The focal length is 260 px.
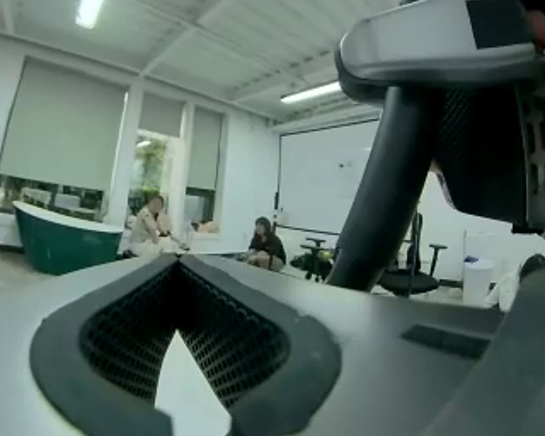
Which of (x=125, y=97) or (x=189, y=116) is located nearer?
(x=125, y=97)

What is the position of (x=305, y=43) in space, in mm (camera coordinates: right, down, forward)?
(506, -1897, 2571)

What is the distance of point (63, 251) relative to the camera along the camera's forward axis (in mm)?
2032

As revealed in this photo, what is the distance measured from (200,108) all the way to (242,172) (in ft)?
4.527

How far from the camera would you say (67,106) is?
88.94 inches

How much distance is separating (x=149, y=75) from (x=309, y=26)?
7.131 ft

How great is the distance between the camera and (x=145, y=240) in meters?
2.814

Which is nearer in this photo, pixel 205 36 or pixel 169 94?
pixel 205 36

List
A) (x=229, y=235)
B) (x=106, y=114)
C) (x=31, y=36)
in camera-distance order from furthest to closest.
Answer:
(x=229, y=235) > (x=106, y=114) > (x=31, y=36)

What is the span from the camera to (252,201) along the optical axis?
190.70 inches

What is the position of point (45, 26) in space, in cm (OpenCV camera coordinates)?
(-247.1, -206.4, 155.0)

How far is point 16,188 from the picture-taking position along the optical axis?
2.043m

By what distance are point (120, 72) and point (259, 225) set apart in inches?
114.15

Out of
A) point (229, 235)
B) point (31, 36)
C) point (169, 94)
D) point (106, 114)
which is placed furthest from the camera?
point (229, 235)

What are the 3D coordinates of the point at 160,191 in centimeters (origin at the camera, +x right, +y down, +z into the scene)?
(-161.7, -33.3, 359.5)

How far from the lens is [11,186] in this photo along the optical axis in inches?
78.35

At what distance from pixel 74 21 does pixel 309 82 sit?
10.628ft

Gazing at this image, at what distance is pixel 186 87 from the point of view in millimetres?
3254

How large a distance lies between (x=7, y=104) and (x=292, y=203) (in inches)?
132.10

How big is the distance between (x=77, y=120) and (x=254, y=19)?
2.502 meters

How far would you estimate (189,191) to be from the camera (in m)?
3.935

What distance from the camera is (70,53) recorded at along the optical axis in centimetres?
206.5

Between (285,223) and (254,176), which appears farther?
(254,176)
